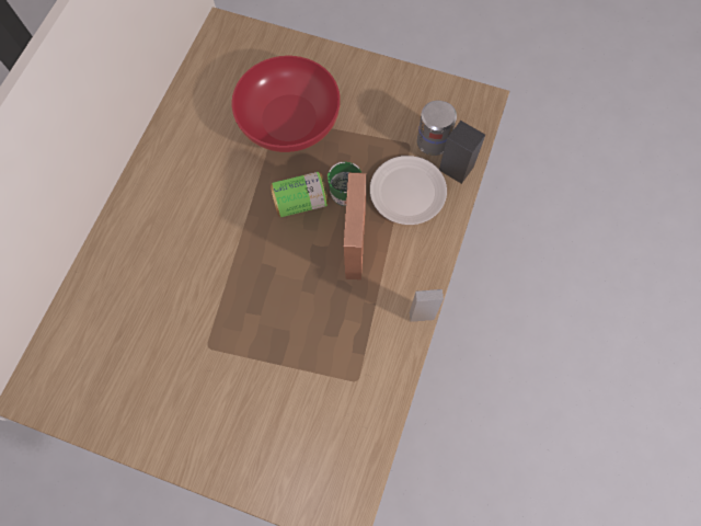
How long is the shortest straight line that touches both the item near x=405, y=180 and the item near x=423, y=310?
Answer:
7.4 inches
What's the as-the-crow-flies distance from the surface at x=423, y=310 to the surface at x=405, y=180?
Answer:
12.9 inches
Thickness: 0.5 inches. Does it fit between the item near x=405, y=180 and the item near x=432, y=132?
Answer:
Yes
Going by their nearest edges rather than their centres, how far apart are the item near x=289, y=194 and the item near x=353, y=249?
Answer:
1.8 inches
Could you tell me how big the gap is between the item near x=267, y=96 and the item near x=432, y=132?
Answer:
7.0 inches
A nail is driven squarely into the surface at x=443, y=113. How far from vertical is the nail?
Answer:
0°
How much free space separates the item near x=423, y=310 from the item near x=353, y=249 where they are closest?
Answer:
4.7 inches
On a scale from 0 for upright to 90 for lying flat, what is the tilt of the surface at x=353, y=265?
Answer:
0°
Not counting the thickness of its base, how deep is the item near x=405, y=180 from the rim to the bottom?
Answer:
0.4 inches
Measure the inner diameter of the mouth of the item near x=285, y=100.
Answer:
9.0 inches
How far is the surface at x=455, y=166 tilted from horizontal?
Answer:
90°
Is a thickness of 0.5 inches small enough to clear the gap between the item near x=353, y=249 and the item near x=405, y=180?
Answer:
Yes
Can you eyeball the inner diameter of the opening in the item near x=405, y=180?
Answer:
6.4 inches
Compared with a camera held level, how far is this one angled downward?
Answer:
70°
